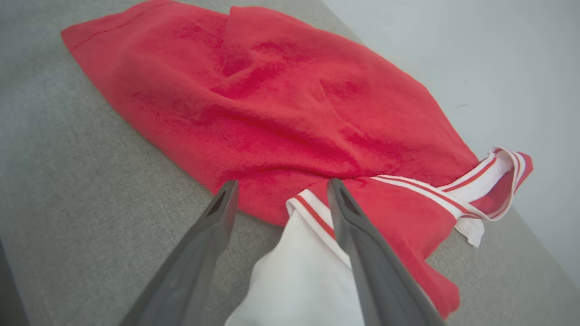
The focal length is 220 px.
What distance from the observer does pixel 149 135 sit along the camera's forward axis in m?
0.15

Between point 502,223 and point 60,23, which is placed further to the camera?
point 502,223

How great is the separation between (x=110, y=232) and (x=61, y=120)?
9.1 centimetres

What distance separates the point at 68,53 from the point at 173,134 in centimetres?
12.4

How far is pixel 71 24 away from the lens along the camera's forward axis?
175 mm

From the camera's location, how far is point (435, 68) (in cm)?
46.1

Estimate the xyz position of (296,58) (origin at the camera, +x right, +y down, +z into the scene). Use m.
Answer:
(0.003, -0.090, 0.163)

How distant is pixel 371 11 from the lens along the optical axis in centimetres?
49.8

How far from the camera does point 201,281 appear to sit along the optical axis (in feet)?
0.23

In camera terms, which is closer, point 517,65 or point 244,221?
point 244,221

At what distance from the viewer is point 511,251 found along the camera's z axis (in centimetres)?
23.2

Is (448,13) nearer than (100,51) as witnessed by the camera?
No

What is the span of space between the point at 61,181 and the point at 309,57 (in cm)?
18.7

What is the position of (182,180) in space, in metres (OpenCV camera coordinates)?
(-0.076, 0.000, 0.153)

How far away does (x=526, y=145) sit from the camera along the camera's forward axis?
0.41m

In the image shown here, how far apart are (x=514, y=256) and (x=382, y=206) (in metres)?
0.21

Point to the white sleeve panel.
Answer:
(295, 275)

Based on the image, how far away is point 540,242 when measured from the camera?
0.27 meters
